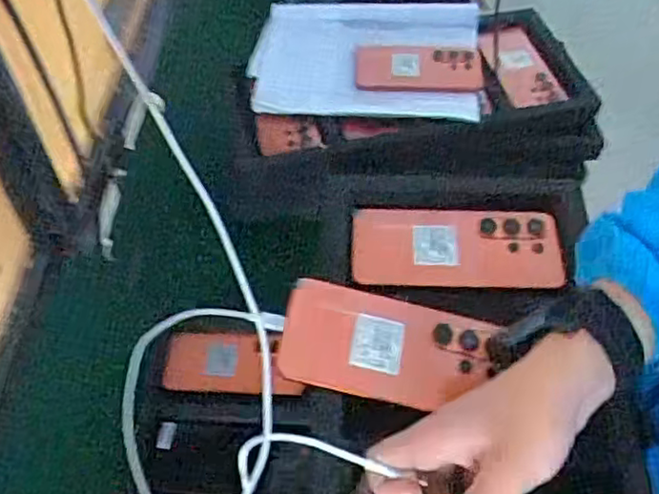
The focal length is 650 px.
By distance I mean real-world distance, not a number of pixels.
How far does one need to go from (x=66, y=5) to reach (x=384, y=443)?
0.979 ft

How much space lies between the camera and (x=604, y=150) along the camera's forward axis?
2.706ft

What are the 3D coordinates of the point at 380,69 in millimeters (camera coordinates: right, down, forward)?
(65, -229, 836)

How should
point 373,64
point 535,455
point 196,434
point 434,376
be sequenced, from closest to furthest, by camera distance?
point 535,455 < point 434,376 < point 196,434 < point 373,64

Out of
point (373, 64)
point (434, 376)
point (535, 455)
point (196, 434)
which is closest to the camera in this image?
point (535, 455)

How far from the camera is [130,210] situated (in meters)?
0.460

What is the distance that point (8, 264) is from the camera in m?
0.315

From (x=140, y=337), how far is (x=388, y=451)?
222mm

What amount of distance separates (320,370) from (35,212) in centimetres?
21.0

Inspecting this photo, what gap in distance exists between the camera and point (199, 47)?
98.6 cm

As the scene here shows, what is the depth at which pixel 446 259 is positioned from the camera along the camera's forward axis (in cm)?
52.5

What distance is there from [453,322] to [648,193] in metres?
0.159

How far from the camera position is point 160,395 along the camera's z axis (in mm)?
756

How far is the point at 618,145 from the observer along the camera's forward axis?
824 millimetres

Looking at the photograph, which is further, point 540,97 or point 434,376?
point 540,97

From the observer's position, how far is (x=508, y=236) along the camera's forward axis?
0.531 m

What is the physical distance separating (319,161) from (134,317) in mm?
356

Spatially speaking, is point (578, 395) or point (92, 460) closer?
point (578, 395)

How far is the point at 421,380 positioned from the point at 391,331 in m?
0.040

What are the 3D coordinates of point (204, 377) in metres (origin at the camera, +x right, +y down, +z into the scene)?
(-0.150, 0.156, 0.776)

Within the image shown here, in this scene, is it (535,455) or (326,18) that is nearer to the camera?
(535,455)

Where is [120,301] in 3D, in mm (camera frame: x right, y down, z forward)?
(-157, 41, 487)

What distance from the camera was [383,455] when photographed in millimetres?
379
